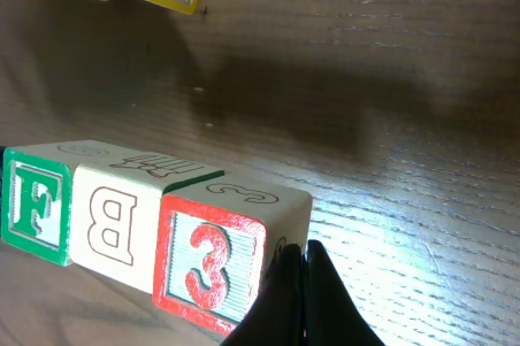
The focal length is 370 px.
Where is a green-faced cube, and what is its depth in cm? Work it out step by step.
Position in the image: (39, 166)
Edges: (31, 253), (77, 141)
Apparent size = sqrt((77 - 31)^2 + (253 - 141)^2) = 121 px
Actual size ≈ 3.7 cm
Distance from the camera = focal length * actual size / apparent size = 370 * 3.7 / 121 = 11.3 cm
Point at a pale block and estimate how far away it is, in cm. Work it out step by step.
Position in the image: (121, 185)
Edges: (107, 275), (156, 155)
Apparent size = sqrt((156 - 107)^2 + (275 - 155)^2) = 130 px
Actual size ≈ 3.7 cm
Distance from the camera = focal length * actual size / apparent size = 370 * 3.7 / 130 = 10.5 cm
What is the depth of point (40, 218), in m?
0.109
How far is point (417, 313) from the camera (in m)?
0.141
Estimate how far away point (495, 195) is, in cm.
12.6
